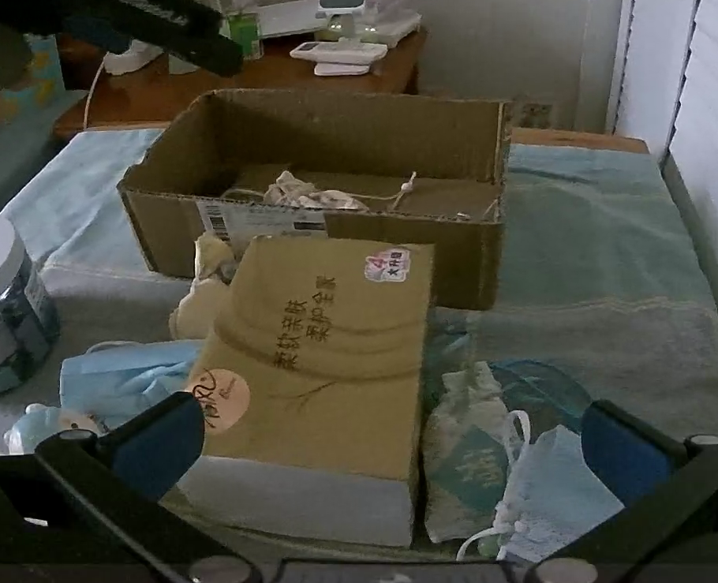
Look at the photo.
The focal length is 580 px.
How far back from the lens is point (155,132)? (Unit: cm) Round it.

Around 53 cm.

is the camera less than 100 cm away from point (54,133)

yes

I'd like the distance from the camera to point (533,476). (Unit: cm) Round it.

19 cm from the camera.

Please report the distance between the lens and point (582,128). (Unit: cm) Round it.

98 cm or so.

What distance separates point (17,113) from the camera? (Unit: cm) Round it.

Approximately 80 cm.

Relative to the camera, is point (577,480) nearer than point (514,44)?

yes

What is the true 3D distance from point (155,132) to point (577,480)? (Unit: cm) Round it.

It's about 49 cm.

